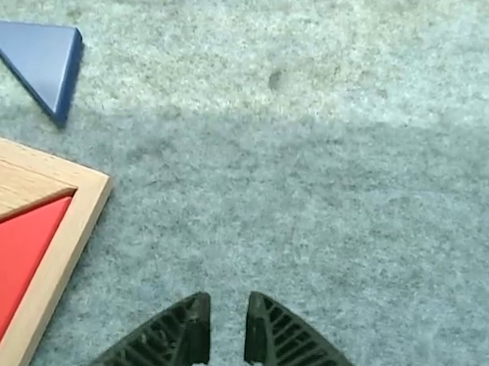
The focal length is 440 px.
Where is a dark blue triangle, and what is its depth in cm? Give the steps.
Pixel: (41, 55)
Edges: (15, 76), (74, 27)
Apparent size = √((74 - 15)² + (76 - 27)²) = 77 px
Real size ≈ 3.4 cm
Depth = focal length × real size / apparent size = 440 × 3.4 / 77 = 19.4 cm
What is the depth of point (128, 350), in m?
0.095
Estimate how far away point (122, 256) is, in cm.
17.7
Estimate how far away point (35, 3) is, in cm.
21.5
